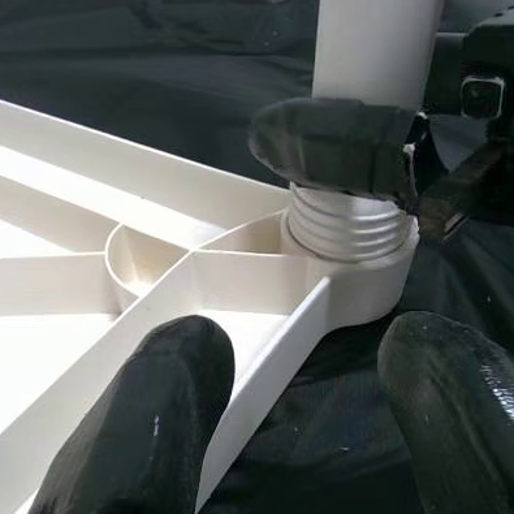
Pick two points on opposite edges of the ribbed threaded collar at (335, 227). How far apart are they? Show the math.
Physical size ~ 5.3 cm
Edges: (284, 218), (417, 242)
Apparent size = sqrt((417 - 284)**2 + (242 - 218)**2) = 135 px
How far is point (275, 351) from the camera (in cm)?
17.8
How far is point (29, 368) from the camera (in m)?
0.20
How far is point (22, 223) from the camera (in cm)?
26.9
